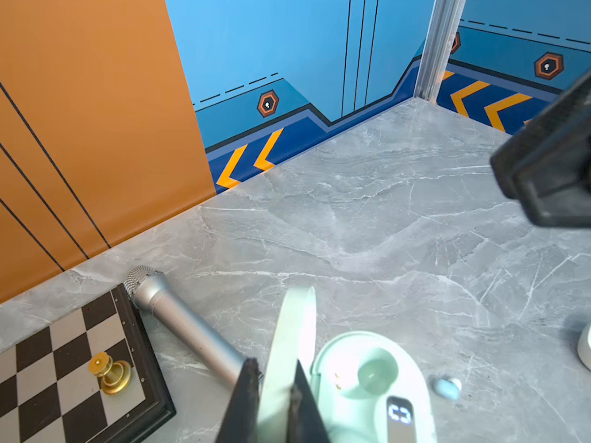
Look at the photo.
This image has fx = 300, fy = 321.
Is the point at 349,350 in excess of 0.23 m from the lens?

No

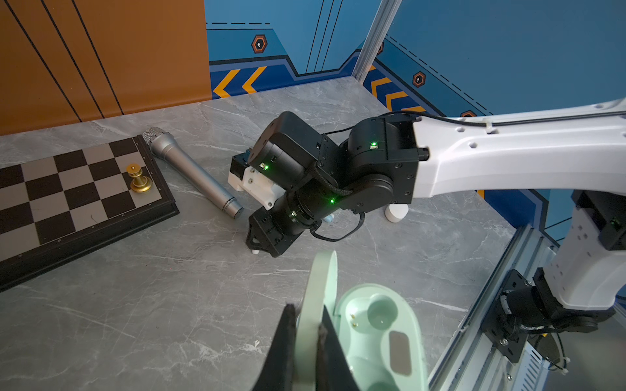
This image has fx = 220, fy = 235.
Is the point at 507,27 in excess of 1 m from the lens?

No

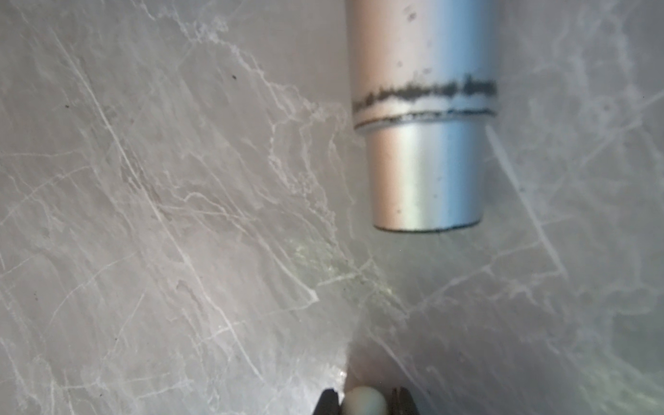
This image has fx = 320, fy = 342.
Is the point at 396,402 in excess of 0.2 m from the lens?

No

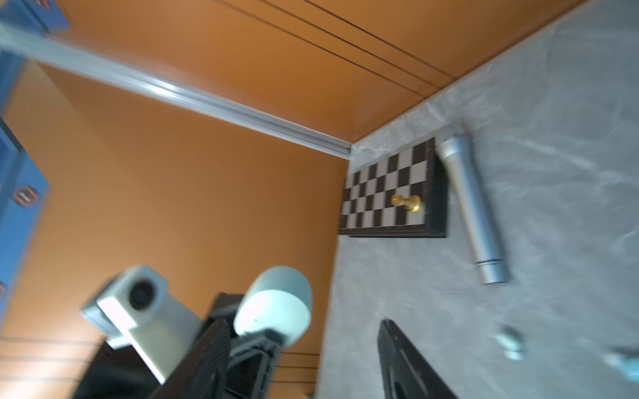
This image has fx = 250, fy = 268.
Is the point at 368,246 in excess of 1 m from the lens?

No

